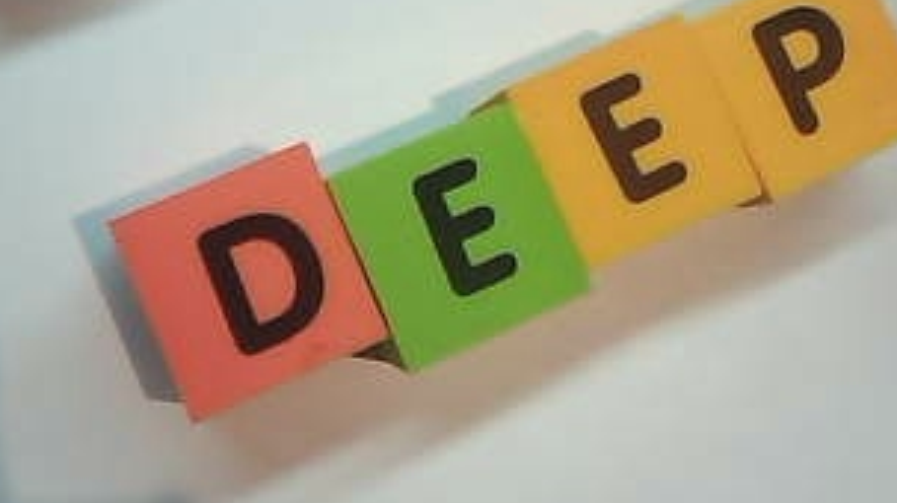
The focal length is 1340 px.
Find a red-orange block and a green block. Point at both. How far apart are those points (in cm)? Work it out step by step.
Red-orange block: at (244, 264), depth ~ 31.3 cm
Green block: at (454, 220), depth ~ 32.2 cm
Offset in the image plane ~ 5.0 cm
Depth offset = 32.2 - 31.3 = 0.9 cm
Straight-line distance = sqrt(offset in the image plane**2 + depth offset**2) = sqrt(5.0**2 + 0.9**2) = 5.1 cm
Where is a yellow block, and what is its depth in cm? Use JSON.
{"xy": [824, 87], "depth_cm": 34.0}
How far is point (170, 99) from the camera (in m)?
0.365
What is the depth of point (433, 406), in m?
0.364
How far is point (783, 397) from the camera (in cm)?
37.9
